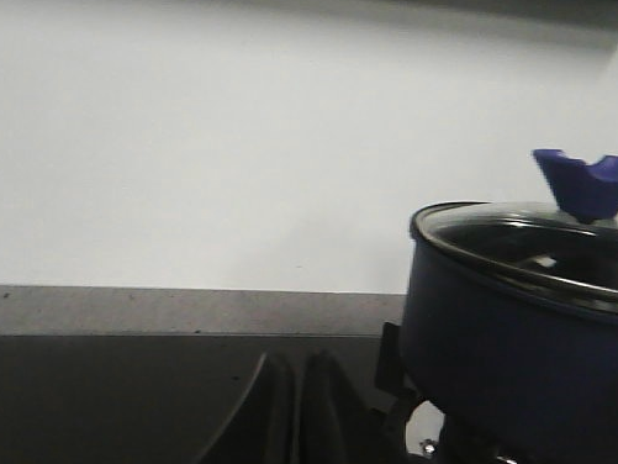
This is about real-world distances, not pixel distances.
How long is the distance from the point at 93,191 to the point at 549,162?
14.84 inches

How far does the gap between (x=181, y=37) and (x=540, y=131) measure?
13.68 inches

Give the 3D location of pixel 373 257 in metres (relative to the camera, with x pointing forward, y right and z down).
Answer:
(0.603, 0.064, 0.025)

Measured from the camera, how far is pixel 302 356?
481 mm

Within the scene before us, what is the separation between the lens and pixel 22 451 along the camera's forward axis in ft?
1.15

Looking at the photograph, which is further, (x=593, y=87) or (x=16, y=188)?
(x=593, y=87)

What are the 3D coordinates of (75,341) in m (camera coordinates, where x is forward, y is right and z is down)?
(0.463, -0.177, 0.083)

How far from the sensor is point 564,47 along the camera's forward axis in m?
0.57

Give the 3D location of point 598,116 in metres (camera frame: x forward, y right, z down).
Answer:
(0.601, 0.283, -0.113)

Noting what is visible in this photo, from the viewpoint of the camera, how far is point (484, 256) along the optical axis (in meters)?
0.28

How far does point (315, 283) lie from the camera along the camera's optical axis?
1.968 feet

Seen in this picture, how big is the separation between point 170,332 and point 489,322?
292 mm

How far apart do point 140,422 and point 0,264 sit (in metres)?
0.23

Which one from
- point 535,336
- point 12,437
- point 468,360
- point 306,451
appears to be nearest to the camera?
point 306,451

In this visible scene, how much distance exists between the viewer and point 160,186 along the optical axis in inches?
21.05

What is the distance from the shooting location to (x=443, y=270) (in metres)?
0.30

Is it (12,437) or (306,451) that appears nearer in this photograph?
(306,451)

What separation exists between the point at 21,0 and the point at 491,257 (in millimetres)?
399

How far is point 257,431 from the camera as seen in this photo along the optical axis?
0.271ft

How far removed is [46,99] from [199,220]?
0.527 ft

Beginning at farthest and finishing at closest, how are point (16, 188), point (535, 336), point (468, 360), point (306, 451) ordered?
point (16, 188), point (468, 360), point (535, 336), point (306, 451)

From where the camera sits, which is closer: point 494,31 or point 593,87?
point 494,31

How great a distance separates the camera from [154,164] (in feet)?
1.73
